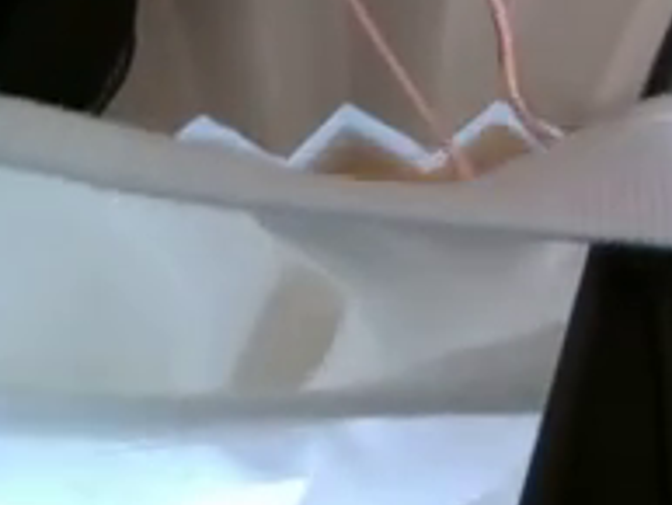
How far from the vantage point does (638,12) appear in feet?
4.029

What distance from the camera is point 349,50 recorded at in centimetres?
139.3

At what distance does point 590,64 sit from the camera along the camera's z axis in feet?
4.420

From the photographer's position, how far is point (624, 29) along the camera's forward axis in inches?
49.91

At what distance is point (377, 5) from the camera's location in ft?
4.189

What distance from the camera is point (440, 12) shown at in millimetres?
1221

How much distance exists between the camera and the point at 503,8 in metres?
1.279

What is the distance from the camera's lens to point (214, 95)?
1.406 m
